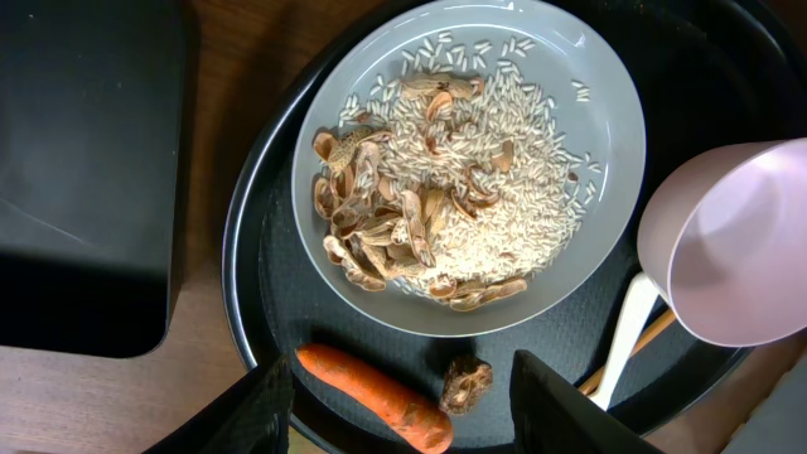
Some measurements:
Find the left/right offset of the large round black tray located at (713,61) relative to the tips of the gripper. Answer: right by 16.7 centimeters
How far forward along the gripper's pointing direction does the large round black tray sit relative to the gripper's fingertips? Answer: 16.6 centimeters
Which side would I find the pink bowl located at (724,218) on relative to my fingers, left or right? Answer: right
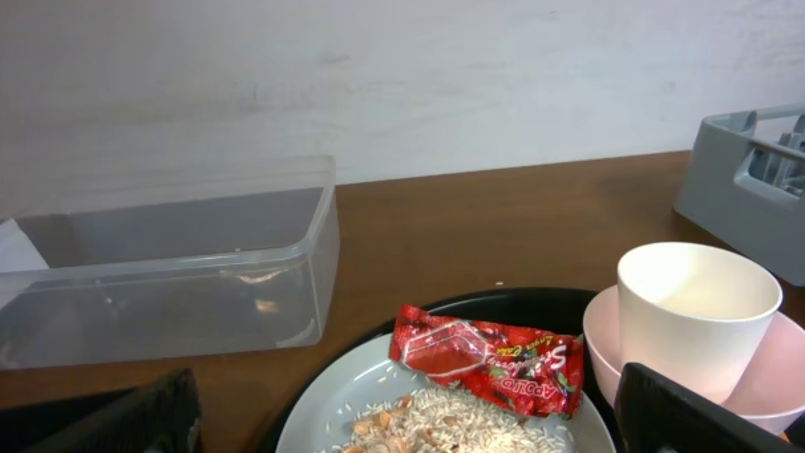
Find the left/right offset of the pink bowl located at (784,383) relative to the tips of the gripper. Answer: right by 21.4 centimeters
How far forward along the gripper's pointing direction does the pink bowl sit relative to the gripper's fingertips? Answer: 11.3 centimeters
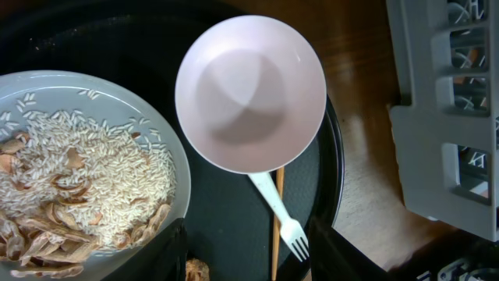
Find the left/right offset of the white round plate located at (118,104) relative to the tips of the gripper. Answer: left by 10.8 centimeters
How far forward along the gripper's pointing direction does the large round black tray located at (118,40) sit relative to the gripper's fingertips? Answer: 14.6 centimeters
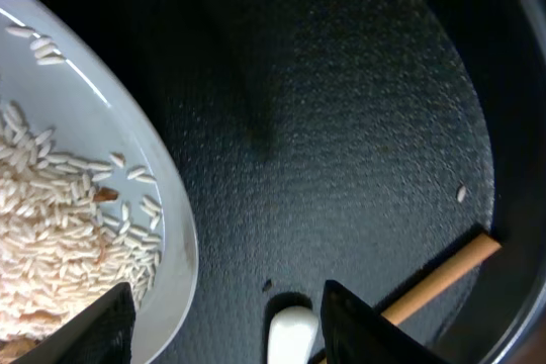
Find the left/right offset of the white round plate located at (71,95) relative to the tips of the gripper. Answer: left by 4.4 centimeters
How far forward along the gripper's pointing direction does the white round plate sit relative to the gripper's fingertips? Answer: 2.2 centimeters
